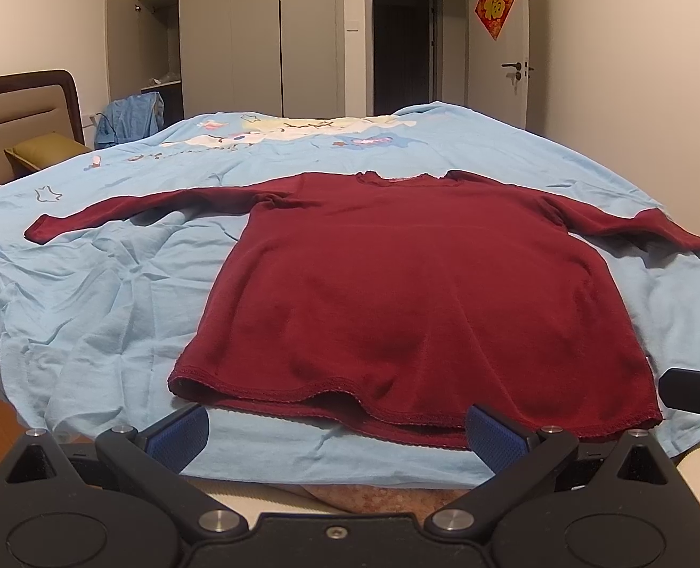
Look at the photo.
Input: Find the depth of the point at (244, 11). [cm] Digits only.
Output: 252.2
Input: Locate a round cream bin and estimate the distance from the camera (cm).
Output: No round cream bin in view.
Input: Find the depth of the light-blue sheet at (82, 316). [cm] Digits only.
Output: 28.4
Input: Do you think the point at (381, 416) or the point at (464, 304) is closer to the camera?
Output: point at (381, 416)
